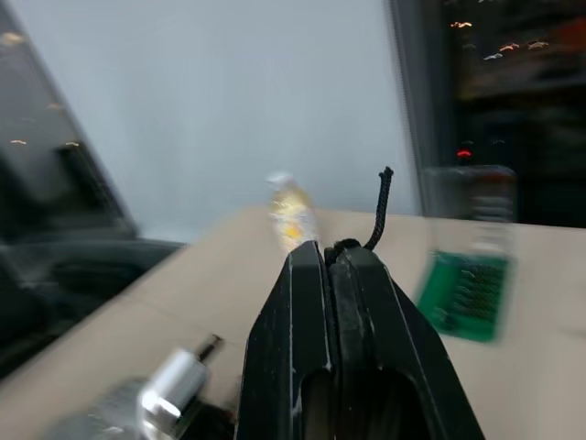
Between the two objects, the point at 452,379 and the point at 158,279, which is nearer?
the point at 452,379

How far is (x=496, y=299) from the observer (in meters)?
0.425

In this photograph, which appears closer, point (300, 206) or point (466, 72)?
point (300, 206)

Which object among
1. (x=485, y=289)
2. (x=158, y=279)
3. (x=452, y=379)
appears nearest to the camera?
(x=452, y=379)

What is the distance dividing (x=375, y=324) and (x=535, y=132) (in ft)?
3.312

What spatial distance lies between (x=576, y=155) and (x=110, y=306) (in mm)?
1108

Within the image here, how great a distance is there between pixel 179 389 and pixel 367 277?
22.2 cm

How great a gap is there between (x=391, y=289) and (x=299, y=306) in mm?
18

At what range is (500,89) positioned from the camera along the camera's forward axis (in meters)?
0.842

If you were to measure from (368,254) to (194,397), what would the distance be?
22.3 cm

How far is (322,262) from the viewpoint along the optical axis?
82 mm

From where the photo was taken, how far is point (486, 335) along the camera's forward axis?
0.398 metres

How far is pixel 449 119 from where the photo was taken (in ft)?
2.740

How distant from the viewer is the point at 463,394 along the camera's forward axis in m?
0.059

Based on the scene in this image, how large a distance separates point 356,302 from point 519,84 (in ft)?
3.241

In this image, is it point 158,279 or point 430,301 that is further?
point 158,279

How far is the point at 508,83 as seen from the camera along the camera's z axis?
83.5cm

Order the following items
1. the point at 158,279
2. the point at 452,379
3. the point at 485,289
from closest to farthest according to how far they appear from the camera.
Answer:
the point at 452,379 < the point at 485,289 < the point at 158,279

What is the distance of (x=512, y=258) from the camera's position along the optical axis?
0.467 m

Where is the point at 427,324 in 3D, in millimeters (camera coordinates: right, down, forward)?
(25, 19, 64)

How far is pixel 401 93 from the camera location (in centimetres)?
76.4

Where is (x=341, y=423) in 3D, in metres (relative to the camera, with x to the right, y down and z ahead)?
(0.010, 0.036, 0.063)

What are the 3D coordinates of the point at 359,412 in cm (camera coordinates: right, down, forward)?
(1.3, 3.4, 6.3)
